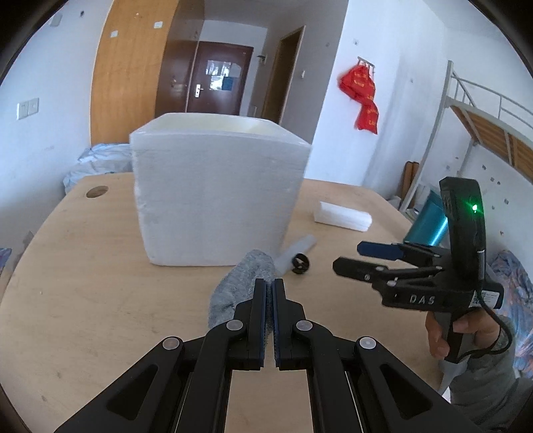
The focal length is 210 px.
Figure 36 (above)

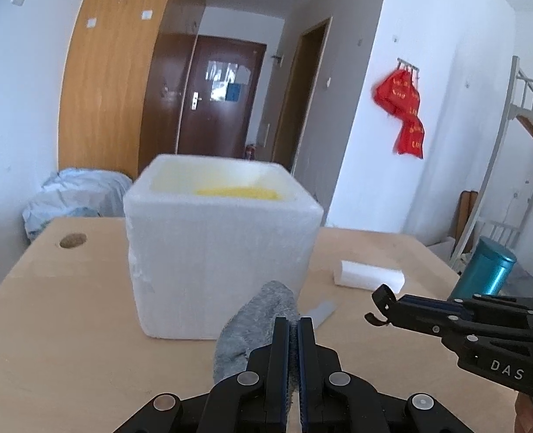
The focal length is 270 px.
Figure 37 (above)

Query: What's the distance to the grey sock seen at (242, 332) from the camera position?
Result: 113 millimetres
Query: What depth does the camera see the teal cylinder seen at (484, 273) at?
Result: 329 millimetres
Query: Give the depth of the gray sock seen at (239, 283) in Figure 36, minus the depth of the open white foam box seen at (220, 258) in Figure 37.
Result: -107 millimetres
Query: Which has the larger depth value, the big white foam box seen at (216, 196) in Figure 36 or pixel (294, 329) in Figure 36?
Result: The big white foam box seen at (216, 196) in Figure 36
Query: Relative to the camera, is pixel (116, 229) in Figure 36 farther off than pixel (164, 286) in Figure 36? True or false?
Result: True
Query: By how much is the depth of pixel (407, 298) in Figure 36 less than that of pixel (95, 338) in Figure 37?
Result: 116 millimetres
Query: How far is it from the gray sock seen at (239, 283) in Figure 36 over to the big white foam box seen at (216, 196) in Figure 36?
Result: 99 millimetres
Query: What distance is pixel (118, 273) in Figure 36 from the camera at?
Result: 200 millimetres
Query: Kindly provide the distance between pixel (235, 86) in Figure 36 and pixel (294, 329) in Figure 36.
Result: 4133 millimetres
